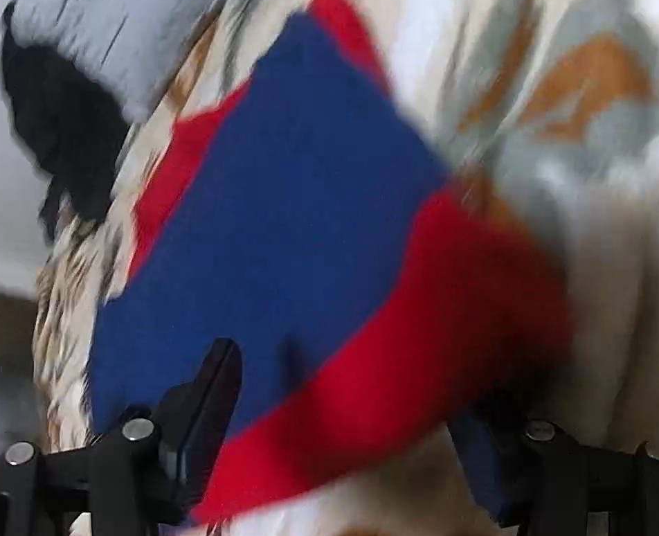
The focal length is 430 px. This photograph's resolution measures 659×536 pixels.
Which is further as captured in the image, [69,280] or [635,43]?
[69,280]

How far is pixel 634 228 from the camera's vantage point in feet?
0.27

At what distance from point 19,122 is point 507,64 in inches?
36.22

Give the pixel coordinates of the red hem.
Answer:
[393,356]

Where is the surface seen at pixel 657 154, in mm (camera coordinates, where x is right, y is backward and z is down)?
(79, -77, -25)

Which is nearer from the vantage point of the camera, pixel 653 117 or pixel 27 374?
pixel 653 117

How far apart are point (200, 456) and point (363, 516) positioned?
0.08 m

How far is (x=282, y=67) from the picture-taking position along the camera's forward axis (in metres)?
0.22

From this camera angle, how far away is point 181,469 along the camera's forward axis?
74 millimetres

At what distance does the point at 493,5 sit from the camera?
0.379 feet

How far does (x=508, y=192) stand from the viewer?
11.5 cm

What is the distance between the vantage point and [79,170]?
60.7 centimetres

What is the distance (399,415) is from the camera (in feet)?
0.39

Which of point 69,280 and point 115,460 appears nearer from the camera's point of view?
point 115,460

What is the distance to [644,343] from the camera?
7.6 cm

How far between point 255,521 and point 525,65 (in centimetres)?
21.7

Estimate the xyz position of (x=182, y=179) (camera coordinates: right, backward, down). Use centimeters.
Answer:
(-12.1, -32.8, -7.1)

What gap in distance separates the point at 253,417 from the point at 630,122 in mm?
170
